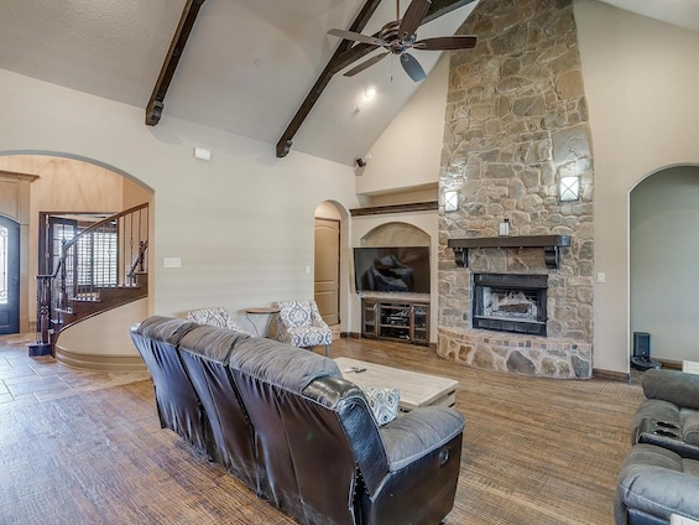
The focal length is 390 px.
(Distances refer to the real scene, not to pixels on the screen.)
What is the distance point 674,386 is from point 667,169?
3.53m

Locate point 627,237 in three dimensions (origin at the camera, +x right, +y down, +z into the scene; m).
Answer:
(3.36, -0.31, 4.78)

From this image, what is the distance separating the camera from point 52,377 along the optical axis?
4748mm

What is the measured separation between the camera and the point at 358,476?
1638 mm

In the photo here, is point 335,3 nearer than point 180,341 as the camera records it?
No

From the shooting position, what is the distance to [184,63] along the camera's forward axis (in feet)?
14.7

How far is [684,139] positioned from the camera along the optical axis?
14.7 feet

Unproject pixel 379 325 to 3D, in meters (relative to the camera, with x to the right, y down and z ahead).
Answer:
(0.54, 1.15, 7.16)

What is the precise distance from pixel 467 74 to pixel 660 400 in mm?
5012

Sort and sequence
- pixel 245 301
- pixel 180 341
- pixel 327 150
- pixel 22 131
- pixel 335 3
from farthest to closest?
pixel 327 150
pixel 245 301
pixel 335 3
pixel 22 131
pixel 180 341

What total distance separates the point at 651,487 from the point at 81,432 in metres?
3.86

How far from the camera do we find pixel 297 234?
661 centimetres

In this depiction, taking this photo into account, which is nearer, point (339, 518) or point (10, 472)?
point (339, 518)

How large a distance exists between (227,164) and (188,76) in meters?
1.28

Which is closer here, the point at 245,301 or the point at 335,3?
the point at 335,3

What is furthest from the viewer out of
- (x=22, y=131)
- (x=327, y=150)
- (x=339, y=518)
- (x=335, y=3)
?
(x=327, y=150)

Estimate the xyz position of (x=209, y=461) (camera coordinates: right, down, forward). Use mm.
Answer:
(-1013, 1436, 2789)

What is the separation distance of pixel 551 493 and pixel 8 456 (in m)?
3.83

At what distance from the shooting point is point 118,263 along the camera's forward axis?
21.1ft

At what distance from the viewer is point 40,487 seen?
246 cm

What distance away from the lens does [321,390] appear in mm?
1551

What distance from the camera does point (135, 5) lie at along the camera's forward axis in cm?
375

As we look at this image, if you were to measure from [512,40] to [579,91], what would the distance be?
1243mm
